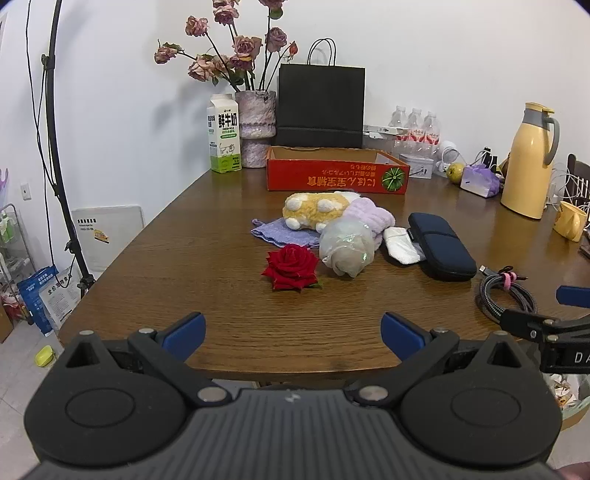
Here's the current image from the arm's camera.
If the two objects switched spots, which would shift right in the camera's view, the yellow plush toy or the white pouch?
the yellow plush toy

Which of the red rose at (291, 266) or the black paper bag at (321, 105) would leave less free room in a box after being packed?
the black paper bag

